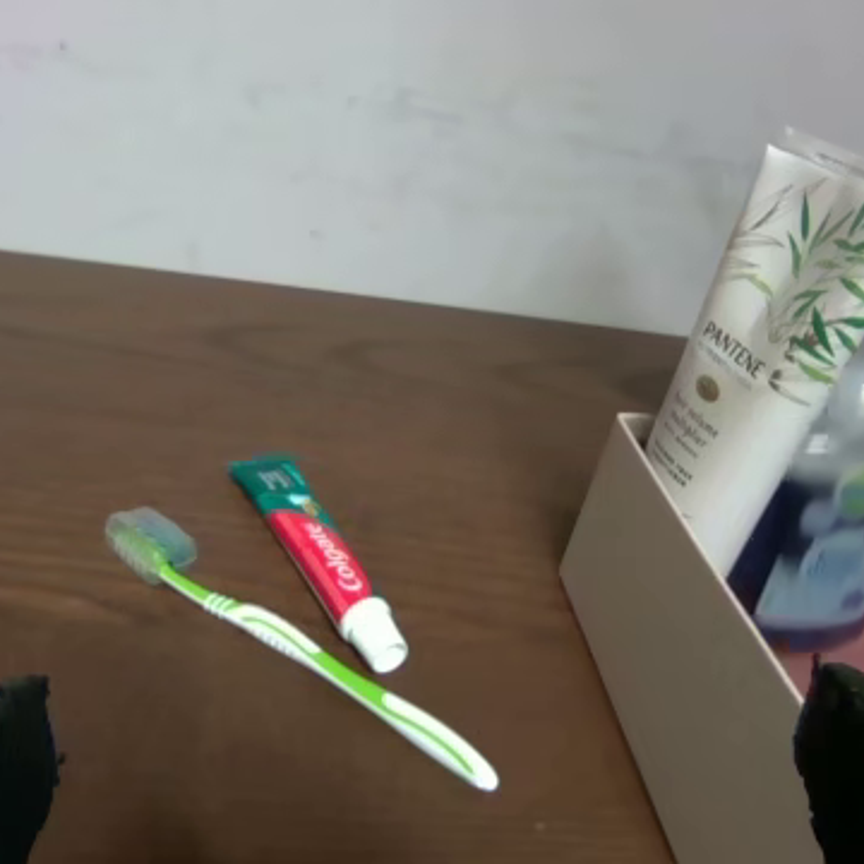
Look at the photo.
Q: If the gripper closed right now aiming at the tube seen at (786, 325), on which side of the tube seen at (786, 325), from the camera's view, would the gripper close, left or right?
Options: left | right
A: left
Q: Should someone who says the bottle seen at (838, 529) appears right of the gripper in the wrist camera view be corrected?
Options: no | yes
A: no
Q: Suppose the planner mirrors the frame horizontally. Which side, right or left, holds the tube seen at (786, 325)?
Options: left | right
A: left
